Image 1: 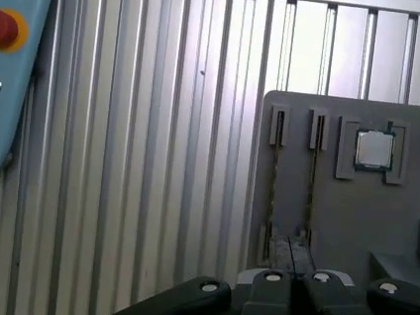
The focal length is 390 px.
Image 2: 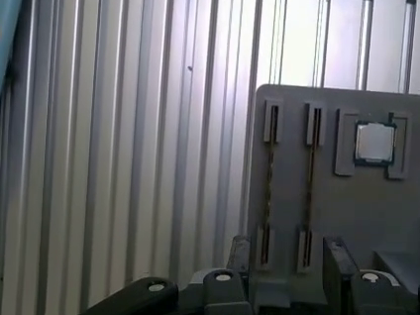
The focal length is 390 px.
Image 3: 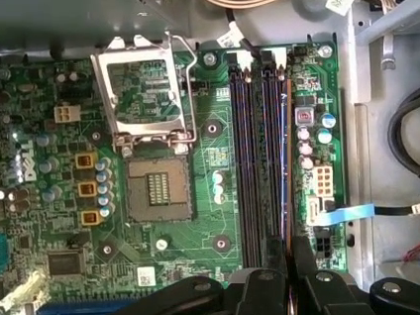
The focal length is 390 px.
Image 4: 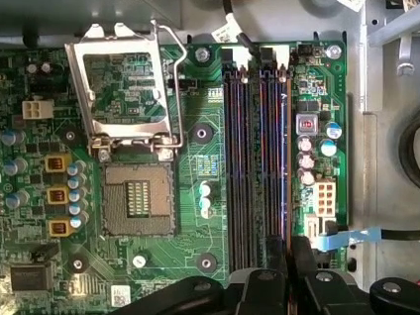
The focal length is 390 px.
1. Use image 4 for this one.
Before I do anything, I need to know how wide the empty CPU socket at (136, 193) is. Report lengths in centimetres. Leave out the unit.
4.0
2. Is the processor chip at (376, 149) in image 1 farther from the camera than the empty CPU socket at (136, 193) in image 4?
yes
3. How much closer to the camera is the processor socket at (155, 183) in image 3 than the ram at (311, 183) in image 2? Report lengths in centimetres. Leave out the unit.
9.6
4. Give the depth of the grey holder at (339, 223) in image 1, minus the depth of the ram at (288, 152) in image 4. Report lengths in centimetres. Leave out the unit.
16.4
